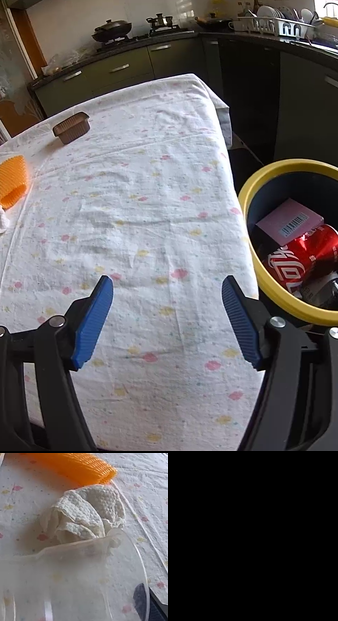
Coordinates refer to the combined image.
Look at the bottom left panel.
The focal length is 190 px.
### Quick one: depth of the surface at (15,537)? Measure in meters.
0.160 m

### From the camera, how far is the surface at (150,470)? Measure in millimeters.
305 mm

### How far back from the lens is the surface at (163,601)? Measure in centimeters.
16.4 cm

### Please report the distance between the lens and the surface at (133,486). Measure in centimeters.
25.6 cm

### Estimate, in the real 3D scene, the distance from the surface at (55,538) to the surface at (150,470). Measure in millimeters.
232 mm

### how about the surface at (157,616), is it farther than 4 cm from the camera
Yes

